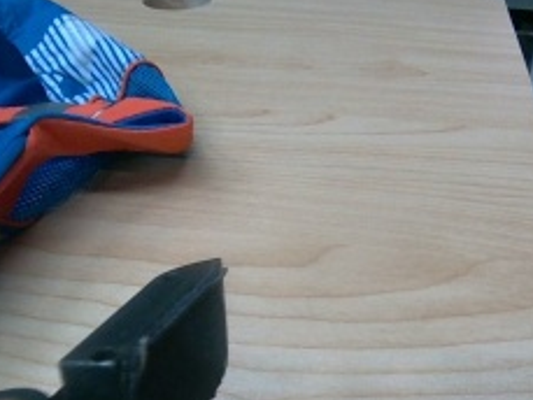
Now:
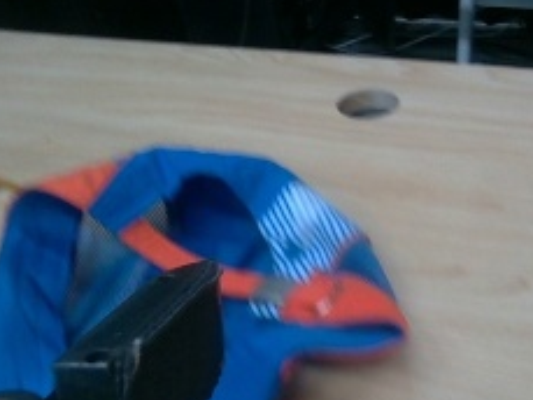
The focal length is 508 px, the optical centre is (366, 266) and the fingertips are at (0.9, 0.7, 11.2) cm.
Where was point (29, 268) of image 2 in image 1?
out of view
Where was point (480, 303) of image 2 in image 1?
[285, 132]
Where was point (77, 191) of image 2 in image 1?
out of view
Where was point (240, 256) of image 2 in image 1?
[8, 100]
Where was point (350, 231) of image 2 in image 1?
[135, 56]
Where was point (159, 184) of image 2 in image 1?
out of view
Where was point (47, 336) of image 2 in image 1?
out of view
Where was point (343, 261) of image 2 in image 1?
[128, 86]
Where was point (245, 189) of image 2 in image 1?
[8, 22]
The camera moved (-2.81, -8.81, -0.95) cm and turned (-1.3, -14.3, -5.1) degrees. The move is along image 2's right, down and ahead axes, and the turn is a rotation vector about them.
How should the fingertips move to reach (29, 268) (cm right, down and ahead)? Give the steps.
In image 1: out of view, so can't triangulate
Depth ≈ 24.4 cm
Right of the camera ≈ -16.4 cm
Down from the camera ≈ 0.1 cm
From the fingertips = (right, down, depth) − fingertips = (-16.4, 0.1, 24.4) − (0.9, 0.7, 11.2) = (-17.3, -0.6, 13.2) cm
Between the fingers? no
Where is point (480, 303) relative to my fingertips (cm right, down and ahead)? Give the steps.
In image 1: (285, 132)
Lens distortion: small
Without the rotation = (285, 132) rotated by (1.3, 14.3, 5.1) degrees = (425, 119)
Disparity in y = 119 − 303 = -184 px
Pixels from centre = 119 − 266 = -147 px
Depth = (focal length × move down − pixels from centre × move ahead) ÷ disparity = (508 × (-8.81) − (-147) × (-0.95)) ÷ (-184) = (-4475.48 − 139.65) ÷ (-184) = -4615.13 ÷ (-184) = 25.1 cm
Right of the camera = (x − centre x) × depth ÷ focal length = (480 − 366) × 25.1 ÷ 508 = 5.6 cm
Down from the camera = (y − centre y) × depth ÷ focal length = (303 − 266) × 25.1 ÷ 508 = 1.8 cm
From the fingertips = (right, down, depth) − fingertips = (5.6, 1.8, 25.1) − (0.9, 0.7, 11.2) = (4.7, 1.1, 13.9) cm
Between the fingers? no
